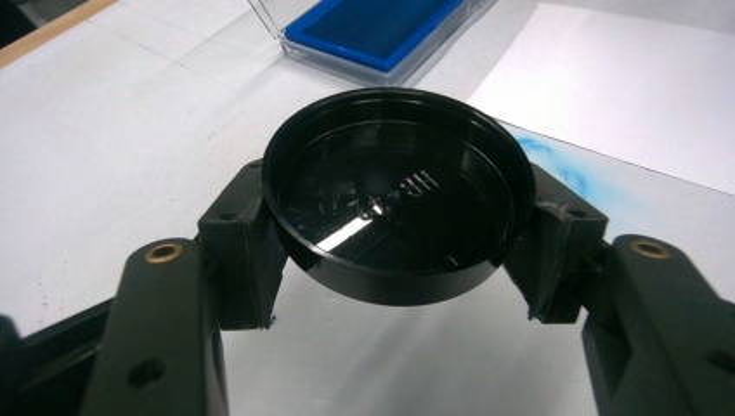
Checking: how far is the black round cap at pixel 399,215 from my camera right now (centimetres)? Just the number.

9.0

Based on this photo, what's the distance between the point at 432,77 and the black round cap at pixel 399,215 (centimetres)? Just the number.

14.7

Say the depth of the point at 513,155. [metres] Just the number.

0.092

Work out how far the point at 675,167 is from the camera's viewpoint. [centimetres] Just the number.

15.6

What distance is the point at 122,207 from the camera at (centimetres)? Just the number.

19.3

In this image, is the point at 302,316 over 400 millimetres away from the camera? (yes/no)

no

